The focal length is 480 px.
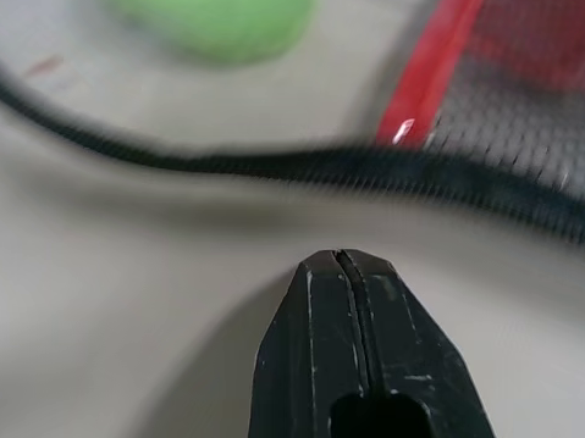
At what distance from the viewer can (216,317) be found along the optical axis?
0.322 feet

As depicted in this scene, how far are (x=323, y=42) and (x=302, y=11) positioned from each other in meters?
0.011

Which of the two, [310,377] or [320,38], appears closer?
[310,377]

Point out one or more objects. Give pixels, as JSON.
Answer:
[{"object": "open red-and-black fabric case", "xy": [494, 182]}]

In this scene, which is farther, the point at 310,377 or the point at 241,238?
the point at 241,238

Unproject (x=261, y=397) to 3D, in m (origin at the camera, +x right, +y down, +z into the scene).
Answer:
(-0.004, 0.023, 0.062)

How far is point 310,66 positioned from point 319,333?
8.8 cm

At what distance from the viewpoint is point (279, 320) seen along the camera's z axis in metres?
0.073

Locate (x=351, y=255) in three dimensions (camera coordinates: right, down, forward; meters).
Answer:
(0.010, 0.007, 0.086)

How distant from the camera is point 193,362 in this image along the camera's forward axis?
0.094 m

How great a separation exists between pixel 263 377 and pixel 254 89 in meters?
0.082

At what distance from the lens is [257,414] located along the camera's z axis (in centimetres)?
6.1

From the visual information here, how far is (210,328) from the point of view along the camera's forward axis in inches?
3.83

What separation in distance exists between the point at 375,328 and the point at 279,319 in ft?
0.050

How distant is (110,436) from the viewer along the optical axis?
0.294 feet

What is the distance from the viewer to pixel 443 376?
61 mm

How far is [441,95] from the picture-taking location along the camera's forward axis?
114 millimetres

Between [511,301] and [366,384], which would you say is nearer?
[366,384]
